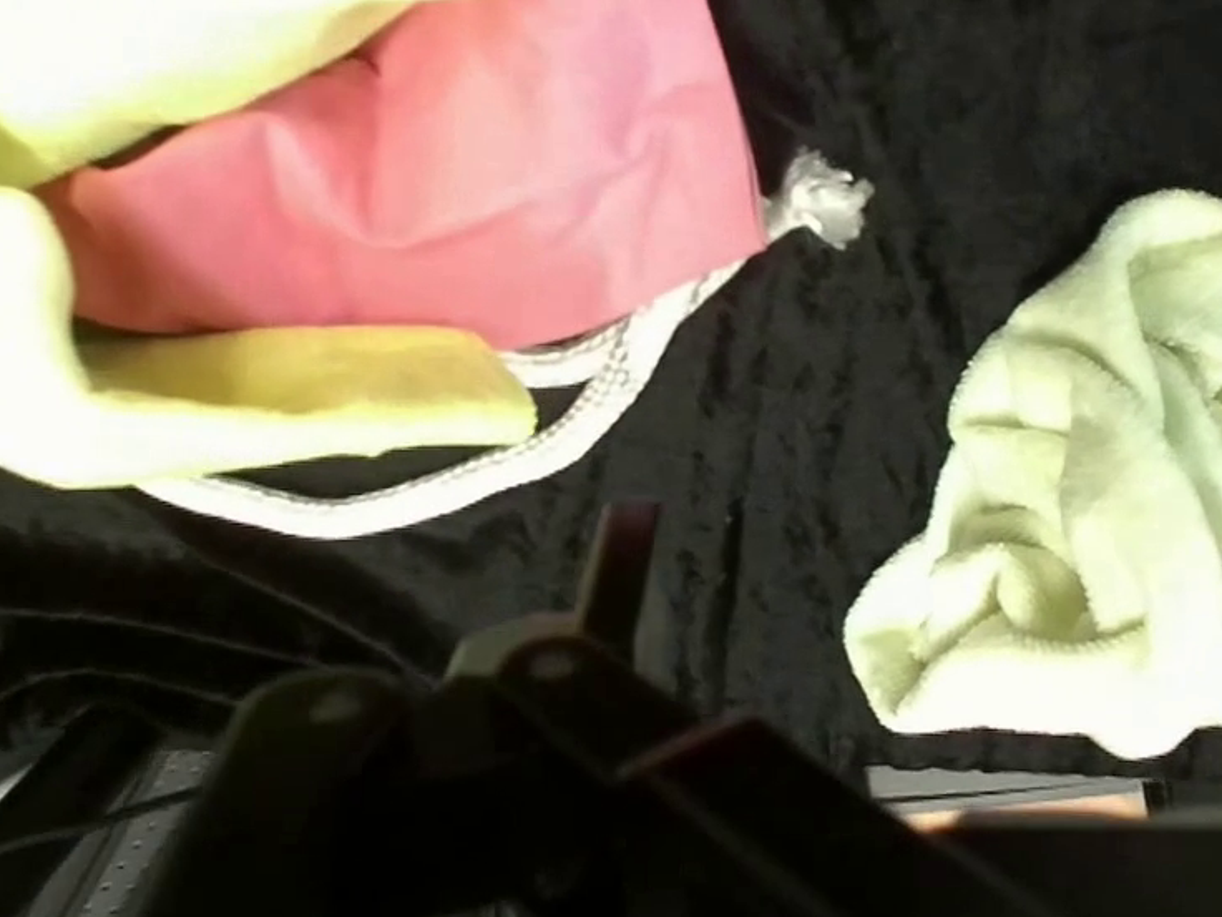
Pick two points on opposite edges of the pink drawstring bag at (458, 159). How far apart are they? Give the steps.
Actual size ≈ 17.5 cm
Edges: (111, 324), (717, 37)
Apparent size = √((717 − 111)² + (324 − 37)²) = 671 px
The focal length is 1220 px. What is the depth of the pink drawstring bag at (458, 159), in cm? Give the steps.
Distance = focal length × actual size / apparent size = 1220 × 17.5 / 671 = 31.8 cm
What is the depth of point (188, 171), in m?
0.309
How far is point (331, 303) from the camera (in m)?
0.335
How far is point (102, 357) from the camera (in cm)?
30.3
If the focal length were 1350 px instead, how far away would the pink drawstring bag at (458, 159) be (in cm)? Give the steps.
Distance = focal length × actual size / apparent size = 1350 × 17.5 / 671 = 35.2 cm
